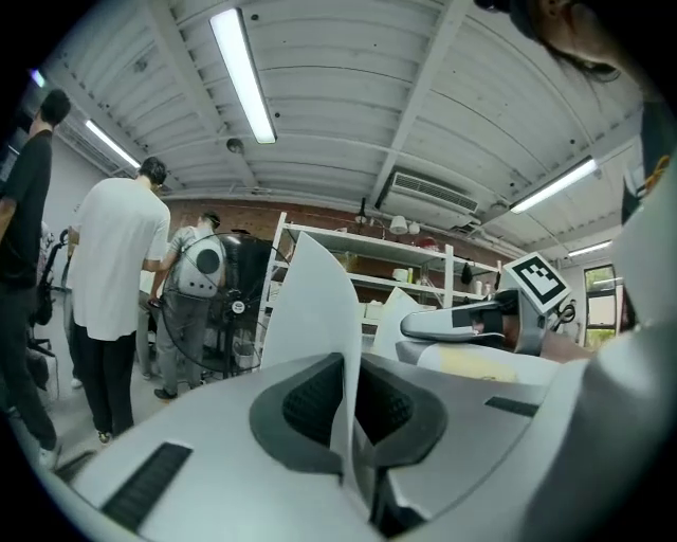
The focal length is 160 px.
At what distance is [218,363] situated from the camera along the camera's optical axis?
1783mm

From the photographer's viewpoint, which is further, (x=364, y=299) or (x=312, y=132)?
(x=364, y=299)

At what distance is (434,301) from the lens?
2408 mm

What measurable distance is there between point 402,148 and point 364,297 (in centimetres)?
210.1

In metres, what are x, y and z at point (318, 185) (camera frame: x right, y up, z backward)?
(-0.393, 1.600, -2.613)

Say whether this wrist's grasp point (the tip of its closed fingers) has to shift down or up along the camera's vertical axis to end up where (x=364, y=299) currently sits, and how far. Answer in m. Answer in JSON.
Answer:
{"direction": "down", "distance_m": 0.296}

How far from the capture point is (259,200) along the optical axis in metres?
2.600

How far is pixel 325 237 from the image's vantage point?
1978 millimetres

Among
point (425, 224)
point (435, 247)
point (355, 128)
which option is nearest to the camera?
point (355, 128)

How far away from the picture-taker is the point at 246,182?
96.14 inches

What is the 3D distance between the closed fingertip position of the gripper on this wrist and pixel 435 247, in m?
2.286

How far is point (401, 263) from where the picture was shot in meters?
2.514

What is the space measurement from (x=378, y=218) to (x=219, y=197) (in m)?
3.053

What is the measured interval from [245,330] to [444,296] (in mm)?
2780

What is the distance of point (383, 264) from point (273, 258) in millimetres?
1624

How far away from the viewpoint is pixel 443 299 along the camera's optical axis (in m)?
1.823

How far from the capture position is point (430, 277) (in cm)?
250.4

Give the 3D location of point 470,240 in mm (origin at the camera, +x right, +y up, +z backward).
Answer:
(2526, 687, -2614)

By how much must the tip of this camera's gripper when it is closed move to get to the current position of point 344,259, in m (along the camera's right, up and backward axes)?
(0.029, 0.237, -1.732)

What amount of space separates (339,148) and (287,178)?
1.157 metres

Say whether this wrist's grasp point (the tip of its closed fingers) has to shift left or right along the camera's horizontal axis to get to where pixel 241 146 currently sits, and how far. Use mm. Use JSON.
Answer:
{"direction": "left", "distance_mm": 1136}

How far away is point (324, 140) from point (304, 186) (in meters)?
1.107

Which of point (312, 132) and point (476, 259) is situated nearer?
point (312, 132)

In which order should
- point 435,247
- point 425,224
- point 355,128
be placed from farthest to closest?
point 425,224, point 435,247, point 355,128

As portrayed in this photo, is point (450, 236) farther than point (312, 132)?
Yes

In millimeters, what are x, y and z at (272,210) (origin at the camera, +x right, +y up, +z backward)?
(-1210, 1159, -2585)

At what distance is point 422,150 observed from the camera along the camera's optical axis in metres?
1.566
